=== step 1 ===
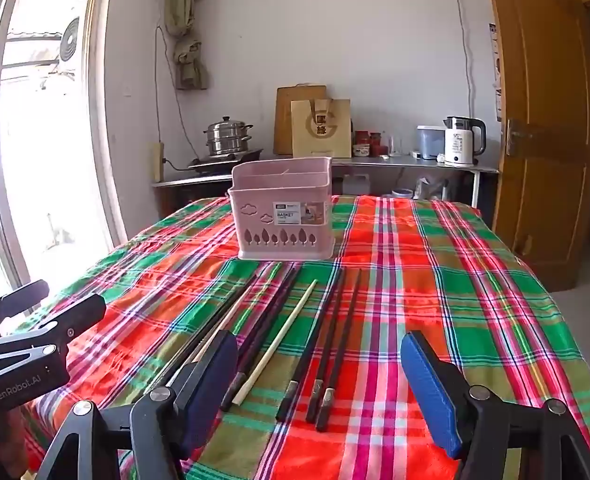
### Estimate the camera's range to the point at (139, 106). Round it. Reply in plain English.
52 inches, roughly.

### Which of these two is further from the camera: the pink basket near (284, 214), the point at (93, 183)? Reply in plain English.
I'd go with the point at (93, 183).

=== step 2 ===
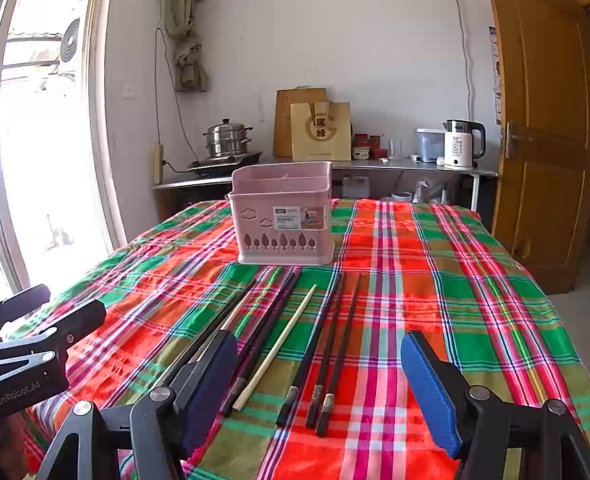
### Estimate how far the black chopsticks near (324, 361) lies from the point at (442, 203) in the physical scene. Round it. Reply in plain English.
approx 59 inches

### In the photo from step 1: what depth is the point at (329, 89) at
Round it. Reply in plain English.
Its depth is about 62 inches.

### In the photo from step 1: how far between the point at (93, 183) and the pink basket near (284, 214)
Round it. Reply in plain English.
roughly 54 inches

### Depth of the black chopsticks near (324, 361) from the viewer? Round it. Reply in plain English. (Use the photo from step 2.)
About 9 inches.

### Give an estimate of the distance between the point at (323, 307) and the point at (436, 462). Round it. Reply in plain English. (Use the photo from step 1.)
Somewhere around 8 inches.

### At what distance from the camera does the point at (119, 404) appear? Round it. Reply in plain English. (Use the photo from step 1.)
I'd estimate 7 inches.

